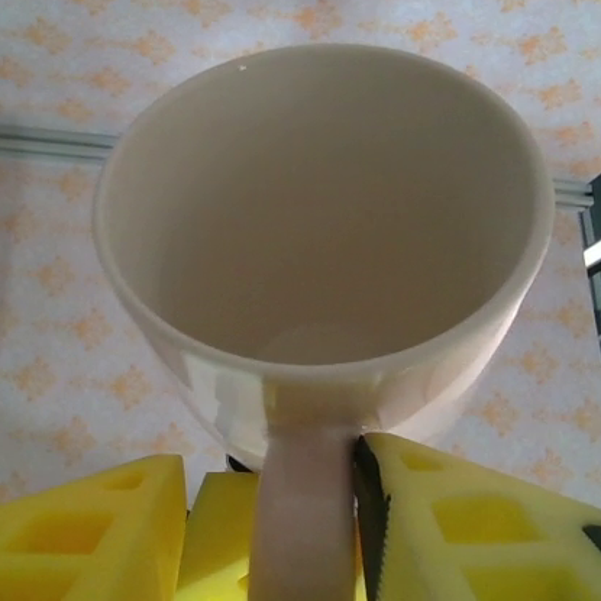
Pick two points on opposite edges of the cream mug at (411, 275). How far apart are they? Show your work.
Physical span: about 6.5 cm
Opposite edges: (178, 378), (552, 213)
Span in pixels = sqrt((552 - 178)^2 + (378 - 213)^2) = 409 px
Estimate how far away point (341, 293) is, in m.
0.159
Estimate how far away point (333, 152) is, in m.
0.138
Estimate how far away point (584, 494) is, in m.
0.725
